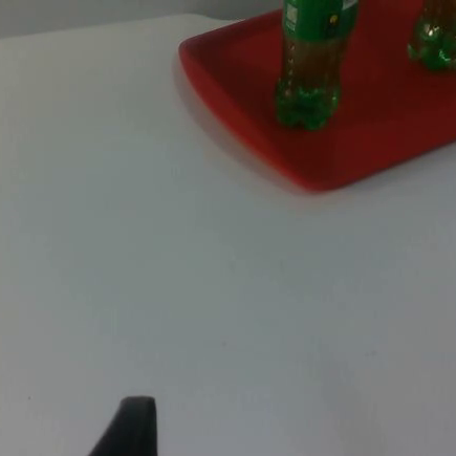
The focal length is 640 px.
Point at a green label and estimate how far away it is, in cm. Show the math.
Position in the image: (310, 20)
Opposite edges: (284, 20), (354, 20)
Span in pixels = 354 - 284 = 70 px
Physical span ≈ 5.7 cm
Distance from the camera = focal length · physical span / span in pixels = 640 · 5.7 / 70 = 52.1 cm
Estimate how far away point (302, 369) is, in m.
0.451
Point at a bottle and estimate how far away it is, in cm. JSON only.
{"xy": [448, 23], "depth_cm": 63.0}
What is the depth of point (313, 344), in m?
0.464
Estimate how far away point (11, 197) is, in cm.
56.8
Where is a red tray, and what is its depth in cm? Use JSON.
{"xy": [402, 110], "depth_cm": 62.4}
